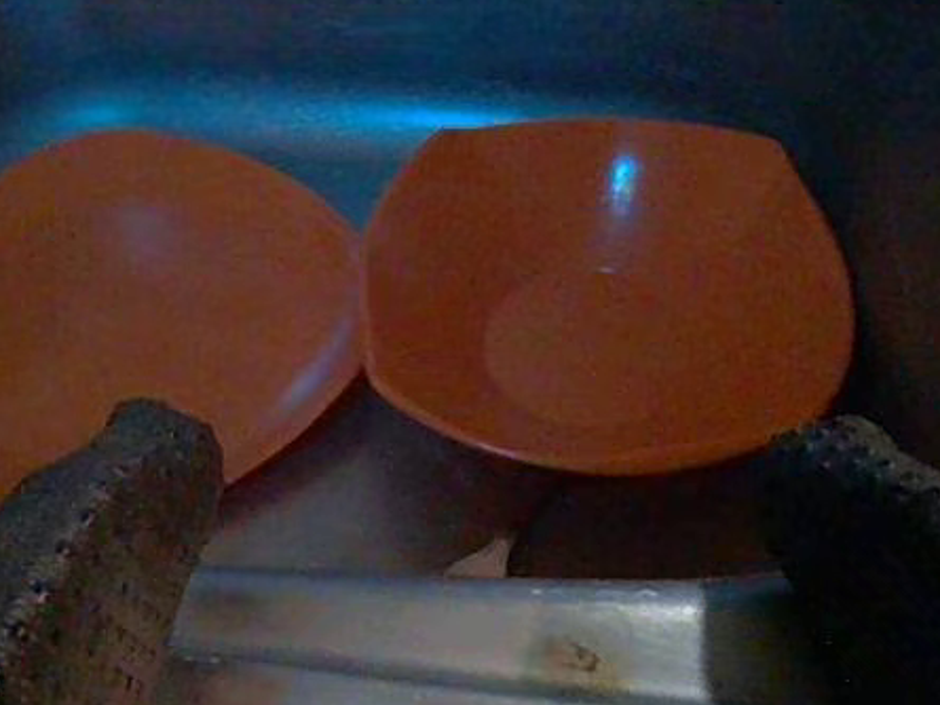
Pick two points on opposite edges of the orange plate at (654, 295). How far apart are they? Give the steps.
Real size ≈ 17.8 cm
Edge pixels: (364, 295), (850, 295)
Size in pixels = 850 - 364 = 486 px
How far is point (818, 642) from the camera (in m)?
0.089
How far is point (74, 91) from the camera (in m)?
0.444
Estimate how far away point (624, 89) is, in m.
0.399
